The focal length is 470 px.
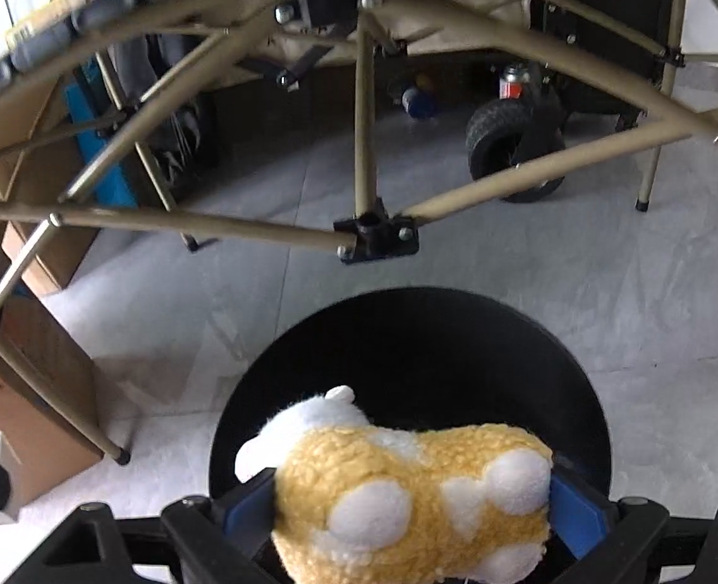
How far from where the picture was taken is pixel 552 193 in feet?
2.575

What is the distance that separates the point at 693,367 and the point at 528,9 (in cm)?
57.8

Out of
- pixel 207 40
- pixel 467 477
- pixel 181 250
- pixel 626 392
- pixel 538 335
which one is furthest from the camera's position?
pixel 181 250

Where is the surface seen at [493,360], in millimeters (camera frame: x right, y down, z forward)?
(93, 47, 313)

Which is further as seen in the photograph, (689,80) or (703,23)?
(689,80)

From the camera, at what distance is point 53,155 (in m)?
0.818

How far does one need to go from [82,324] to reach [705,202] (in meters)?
1.225

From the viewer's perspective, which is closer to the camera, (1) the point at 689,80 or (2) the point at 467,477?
(2) the point at 467,477

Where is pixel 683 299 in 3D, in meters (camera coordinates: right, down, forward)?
(0.477, -0.005, 0.579)

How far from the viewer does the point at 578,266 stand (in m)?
0.657

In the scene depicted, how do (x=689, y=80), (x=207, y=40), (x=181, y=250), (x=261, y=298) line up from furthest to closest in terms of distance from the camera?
(x=689, y=80) > (x=181, y=250) > (x=261, y=298) > (x=207, y=40)

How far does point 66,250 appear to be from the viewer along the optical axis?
917 mm

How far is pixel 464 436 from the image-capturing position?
131 mm

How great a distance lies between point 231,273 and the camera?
2.613 feet

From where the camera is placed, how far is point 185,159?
771 mm

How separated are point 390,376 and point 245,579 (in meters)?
0.297

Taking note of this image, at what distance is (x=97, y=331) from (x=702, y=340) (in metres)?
1.000

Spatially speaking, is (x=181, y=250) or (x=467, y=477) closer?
(x=467, y=477)

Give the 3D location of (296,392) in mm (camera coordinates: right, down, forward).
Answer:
(-43, 67, 312)

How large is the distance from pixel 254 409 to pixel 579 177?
77.3cm

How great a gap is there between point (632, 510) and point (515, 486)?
0.039m

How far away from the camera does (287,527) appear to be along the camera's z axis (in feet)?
0.365

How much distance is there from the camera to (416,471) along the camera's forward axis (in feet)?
0.383
